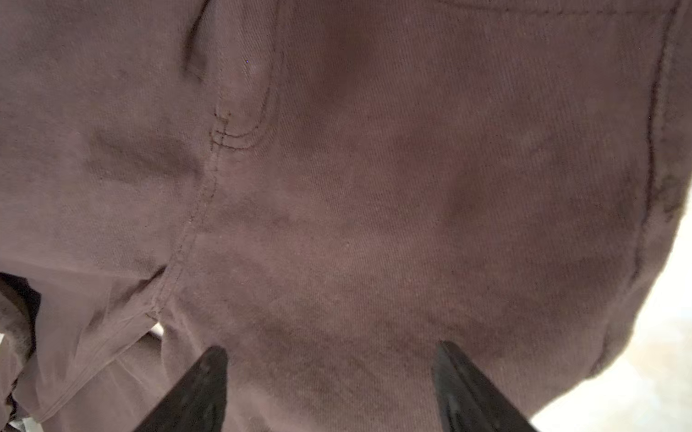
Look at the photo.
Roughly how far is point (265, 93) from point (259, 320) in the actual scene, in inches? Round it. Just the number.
4
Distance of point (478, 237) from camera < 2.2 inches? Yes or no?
No
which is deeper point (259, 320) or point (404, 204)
point (259, 320)
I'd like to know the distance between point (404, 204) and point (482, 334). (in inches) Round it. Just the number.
2
